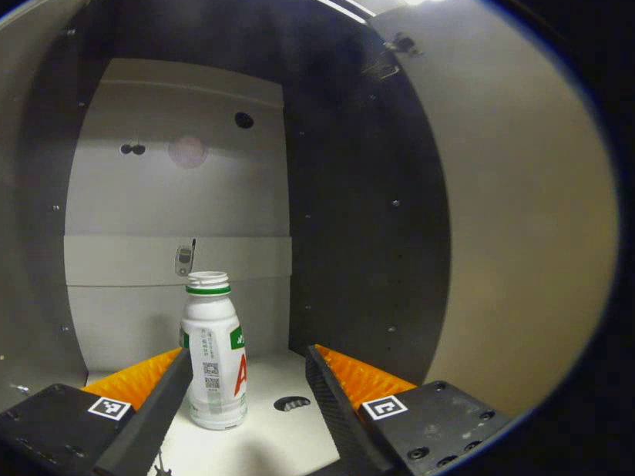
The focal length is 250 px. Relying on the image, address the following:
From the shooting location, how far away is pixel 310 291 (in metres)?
0.388

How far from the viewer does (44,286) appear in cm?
12.1

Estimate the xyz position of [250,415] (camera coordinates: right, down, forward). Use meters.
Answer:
(-0.059, 0.247, 0.220)

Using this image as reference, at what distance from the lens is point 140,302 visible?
25.9 cm

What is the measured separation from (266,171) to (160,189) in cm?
18.4

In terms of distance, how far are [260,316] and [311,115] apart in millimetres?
397

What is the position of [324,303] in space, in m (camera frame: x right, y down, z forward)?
(0.015, 0.111, 0.364)

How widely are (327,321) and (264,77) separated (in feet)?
1.744

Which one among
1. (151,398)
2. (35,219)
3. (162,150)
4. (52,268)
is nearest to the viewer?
(151,398)

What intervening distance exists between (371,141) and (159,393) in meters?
0.340

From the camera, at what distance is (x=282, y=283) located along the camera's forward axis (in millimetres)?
415

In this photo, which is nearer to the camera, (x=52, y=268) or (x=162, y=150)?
(x=52, y=268)

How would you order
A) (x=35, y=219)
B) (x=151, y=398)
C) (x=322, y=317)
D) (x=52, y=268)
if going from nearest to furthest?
(x=151, y=398), (x=35, y=219), (x=52, y=268), (x=322, y=317)

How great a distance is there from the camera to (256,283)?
379 mm

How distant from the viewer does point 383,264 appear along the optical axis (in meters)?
0.287

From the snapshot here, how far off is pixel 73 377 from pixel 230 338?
0.218 meters

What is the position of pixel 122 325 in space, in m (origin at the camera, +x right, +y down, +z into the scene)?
(-0.255, 0.144, 0.240)

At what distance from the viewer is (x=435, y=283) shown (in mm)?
232

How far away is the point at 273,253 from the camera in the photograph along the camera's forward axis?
40.1 cm

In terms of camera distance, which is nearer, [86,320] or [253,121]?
[86,320]

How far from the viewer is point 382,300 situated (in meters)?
0.284

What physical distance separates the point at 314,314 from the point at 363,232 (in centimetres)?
17.3
